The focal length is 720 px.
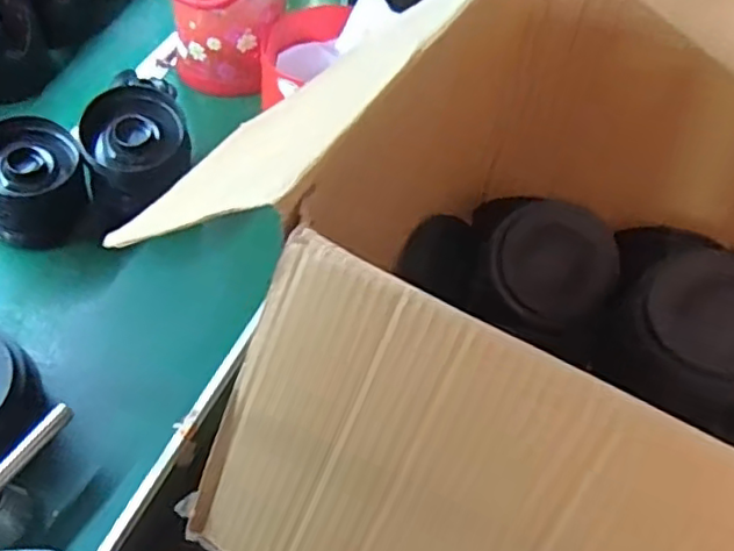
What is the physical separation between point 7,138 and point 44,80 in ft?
0.98

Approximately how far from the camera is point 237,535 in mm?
459

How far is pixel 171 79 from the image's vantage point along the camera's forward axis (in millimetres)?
1035

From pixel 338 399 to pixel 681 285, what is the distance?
0.36 meters

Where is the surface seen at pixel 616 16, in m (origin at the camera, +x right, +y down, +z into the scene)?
(0.221, -0.238, 0.724)

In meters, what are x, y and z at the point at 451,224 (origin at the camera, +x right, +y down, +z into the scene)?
(0.083, -0.054, 0.800)

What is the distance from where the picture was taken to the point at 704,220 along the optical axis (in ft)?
2.75

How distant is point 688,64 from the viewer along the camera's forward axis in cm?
72.9

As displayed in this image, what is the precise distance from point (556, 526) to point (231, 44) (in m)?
0.77

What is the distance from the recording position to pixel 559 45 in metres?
0.76

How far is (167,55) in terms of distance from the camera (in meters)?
1.05

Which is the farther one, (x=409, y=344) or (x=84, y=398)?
(x=84, y=398)

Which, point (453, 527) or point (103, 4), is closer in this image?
point (453, 527)

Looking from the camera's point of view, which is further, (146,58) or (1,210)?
(146,58)

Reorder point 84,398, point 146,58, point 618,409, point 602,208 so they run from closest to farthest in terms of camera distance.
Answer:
point 618,409 < point 84,398 < point 602,208 < point 146,58

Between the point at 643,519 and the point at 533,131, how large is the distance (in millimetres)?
552

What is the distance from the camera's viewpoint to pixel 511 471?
0.39 m

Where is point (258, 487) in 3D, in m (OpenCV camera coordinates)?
(-0.070, 0.134, 0.449)

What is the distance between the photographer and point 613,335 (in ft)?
2.34

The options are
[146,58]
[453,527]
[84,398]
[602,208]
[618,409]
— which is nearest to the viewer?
[618,409]

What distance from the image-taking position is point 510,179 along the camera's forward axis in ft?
2.94

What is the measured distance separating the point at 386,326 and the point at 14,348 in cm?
38.6

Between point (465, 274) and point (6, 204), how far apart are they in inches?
20.84
